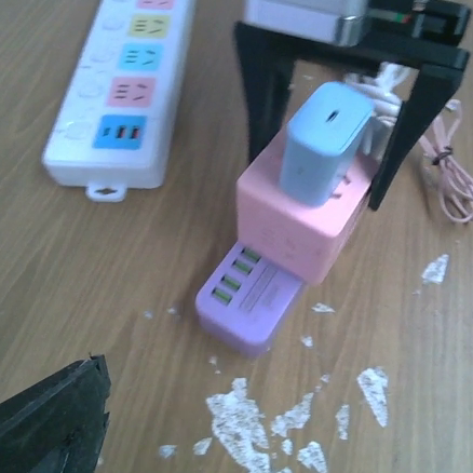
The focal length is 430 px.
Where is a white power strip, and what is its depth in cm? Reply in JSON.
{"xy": [110, 139], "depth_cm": 30.3}
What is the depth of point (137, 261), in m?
0.29
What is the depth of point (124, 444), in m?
0.23
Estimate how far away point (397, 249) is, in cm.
30.7
